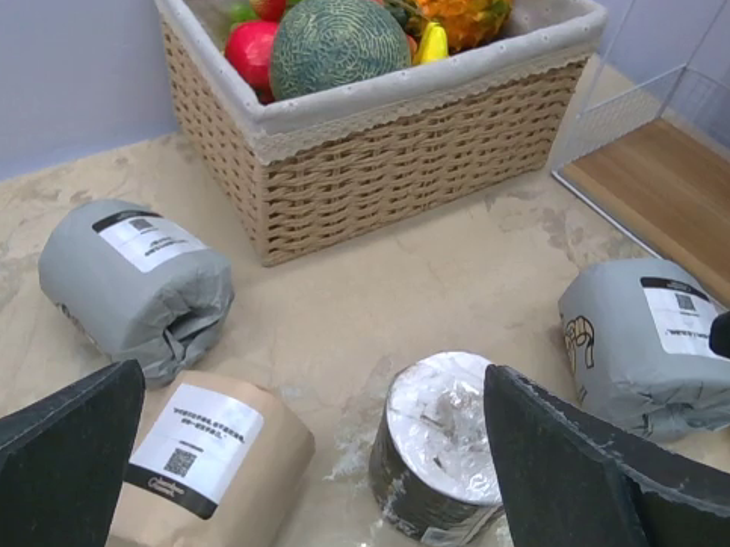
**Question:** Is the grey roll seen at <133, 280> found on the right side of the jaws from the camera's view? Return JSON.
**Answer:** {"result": false}

